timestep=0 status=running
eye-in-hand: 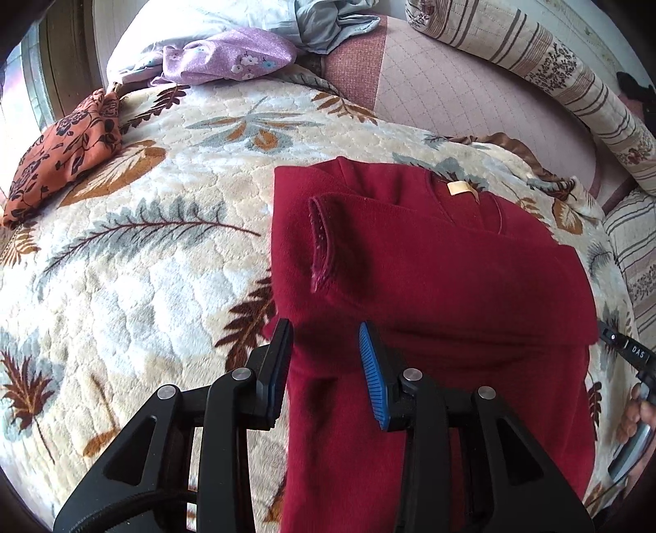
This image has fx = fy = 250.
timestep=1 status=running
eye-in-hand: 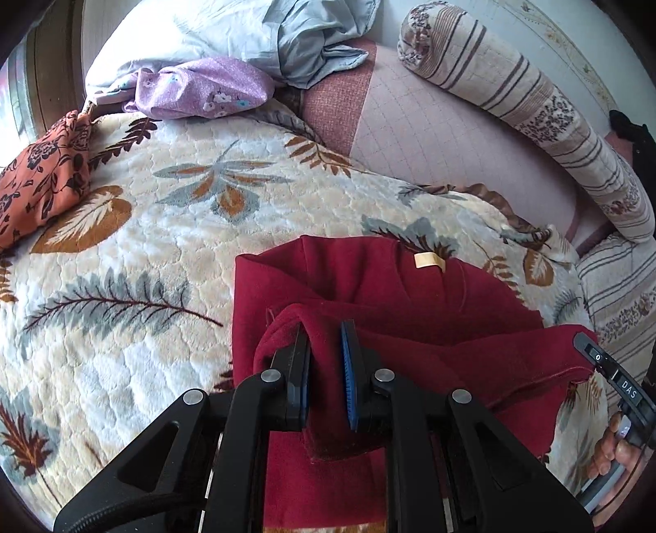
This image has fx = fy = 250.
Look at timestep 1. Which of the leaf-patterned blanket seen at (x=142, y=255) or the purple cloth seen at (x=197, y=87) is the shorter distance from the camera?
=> The leaf-patterned blanket
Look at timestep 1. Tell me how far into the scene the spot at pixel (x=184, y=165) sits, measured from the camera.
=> 28.0 cm
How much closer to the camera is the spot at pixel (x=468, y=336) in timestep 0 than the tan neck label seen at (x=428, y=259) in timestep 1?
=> 13.2 cm
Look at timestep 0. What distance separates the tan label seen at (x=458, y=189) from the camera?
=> 26.1 cm
